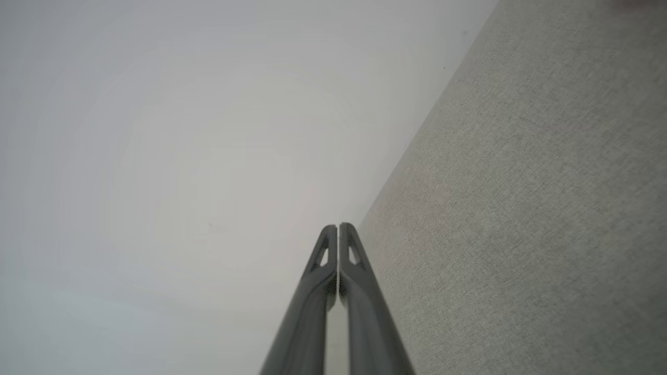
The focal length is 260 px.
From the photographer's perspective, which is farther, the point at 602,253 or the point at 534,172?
the point at 534,172

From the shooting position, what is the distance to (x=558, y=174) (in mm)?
164

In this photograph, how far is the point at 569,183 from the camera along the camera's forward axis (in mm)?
156

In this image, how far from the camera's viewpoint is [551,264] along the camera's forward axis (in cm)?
15.2

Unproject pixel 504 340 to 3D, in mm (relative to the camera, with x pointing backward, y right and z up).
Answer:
(-165, 113, -101)

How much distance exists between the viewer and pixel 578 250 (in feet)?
0.46

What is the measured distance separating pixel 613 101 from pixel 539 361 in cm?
16.0

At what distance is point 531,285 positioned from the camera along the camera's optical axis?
0.521 feet

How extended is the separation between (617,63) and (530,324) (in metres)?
0.17

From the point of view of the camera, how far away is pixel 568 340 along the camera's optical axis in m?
0.13

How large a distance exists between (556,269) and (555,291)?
0.51 inches

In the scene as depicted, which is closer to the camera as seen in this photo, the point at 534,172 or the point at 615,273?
the point at 615,273

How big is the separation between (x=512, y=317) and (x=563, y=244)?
5.7 cm

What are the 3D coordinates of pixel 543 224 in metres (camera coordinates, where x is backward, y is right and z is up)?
(-0.163, 0.137, -0.024)

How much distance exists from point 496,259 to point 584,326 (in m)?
0.06

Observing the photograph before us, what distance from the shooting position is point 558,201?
0.521 feet

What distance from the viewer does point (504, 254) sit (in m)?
0.18

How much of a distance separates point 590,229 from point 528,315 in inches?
2.47

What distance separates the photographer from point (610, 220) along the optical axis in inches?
5.12

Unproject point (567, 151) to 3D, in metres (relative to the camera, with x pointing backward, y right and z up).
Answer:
(-0.163, 0.153, 0.023)

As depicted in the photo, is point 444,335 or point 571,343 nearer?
point 571,343
